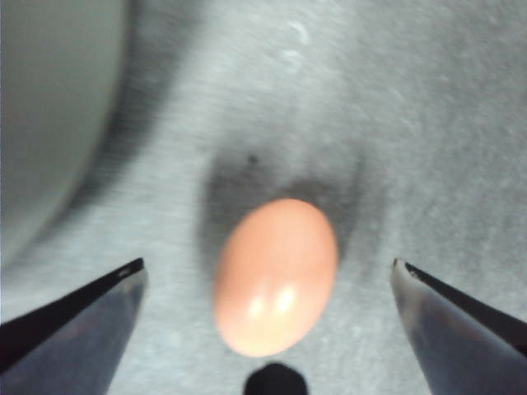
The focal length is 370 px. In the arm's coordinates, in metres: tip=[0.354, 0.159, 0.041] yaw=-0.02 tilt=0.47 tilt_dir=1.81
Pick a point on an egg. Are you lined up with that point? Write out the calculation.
Egg: at (278, 259)
Spot straight below the gripper: (269, 267)
Gap right in the picture: about 0.004 m
Gap up in the picture: about 0.003 m
Picture right, in the arm's axes = (cos(yaw), sin(yaw)) = (cos(-0.02), sin(-0.02)) = (1.000, -0.020)
Picture up, in the arm's axes = (-sin(yaw), cos(yaw)) = (0.020, 1.000)
Move = gap right * picture right + gap up * picture up = 0.004 * (1.000, -0.020) + 0.003 * (0.020, 1.000) = (0.004, 0.003) m
New position = tip + move = (0.354, 0.159) + (0.004, 0.003) = (0.358, 0.162) m
Distance to move = sqrt(0.004^2 + 0.003^2) = 0.005 m
Lined up (within 0.02 m)? 0.005 < 0.02, so yes
